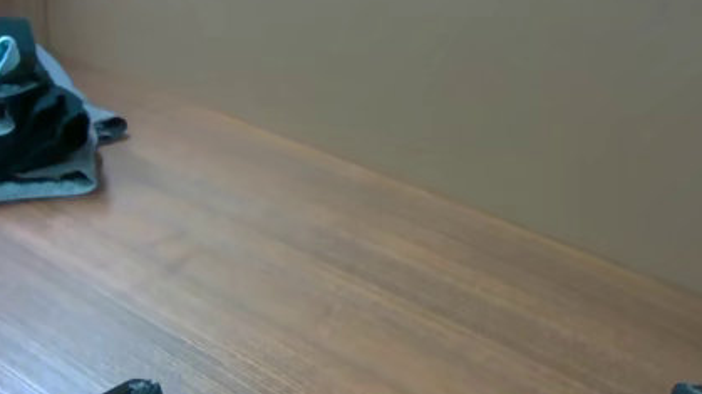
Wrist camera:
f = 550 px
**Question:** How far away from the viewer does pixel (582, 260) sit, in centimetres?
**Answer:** I'd estimate 57 cm.

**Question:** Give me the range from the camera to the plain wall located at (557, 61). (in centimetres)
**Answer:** Its depth is about 55 cm.

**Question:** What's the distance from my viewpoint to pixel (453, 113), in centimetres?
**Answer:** About 63 cm from the camera.

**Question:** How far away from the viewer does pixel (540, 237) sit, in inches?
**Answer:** Around 24 in.

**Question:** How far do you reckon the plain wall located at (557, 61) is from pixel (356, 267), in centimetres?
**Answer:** I get 30 cm.

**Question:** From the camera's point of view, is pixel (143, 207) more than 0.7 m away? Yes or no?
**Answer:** No

